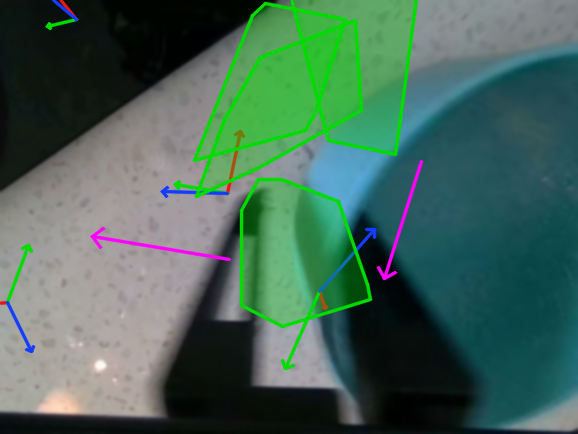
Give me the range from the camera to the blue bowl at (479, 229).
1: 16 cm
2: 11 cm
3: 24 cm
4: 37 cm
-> 1
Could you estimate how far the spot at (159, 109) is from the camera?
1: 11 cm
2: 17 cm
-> 1
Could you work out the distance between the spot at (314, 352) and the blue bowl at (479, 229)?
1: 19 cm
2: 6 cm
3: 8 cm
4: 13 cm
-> 3
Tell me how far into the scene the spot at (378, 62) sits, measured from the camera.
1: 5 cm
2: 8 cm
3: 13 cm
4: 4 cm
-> 3
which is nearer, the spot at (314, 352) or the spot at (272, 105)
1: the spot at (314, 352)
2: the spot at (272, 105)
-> 2
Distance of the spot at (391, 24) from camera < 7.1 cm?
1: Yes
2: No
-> 2
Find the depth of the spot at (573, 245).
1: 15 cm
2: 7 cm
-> 1
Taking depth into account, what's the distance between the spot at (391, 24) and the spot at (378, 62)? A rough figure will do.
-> 1 cm
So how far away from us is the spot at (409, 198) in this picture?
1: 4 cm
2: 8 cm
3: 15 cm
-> 3
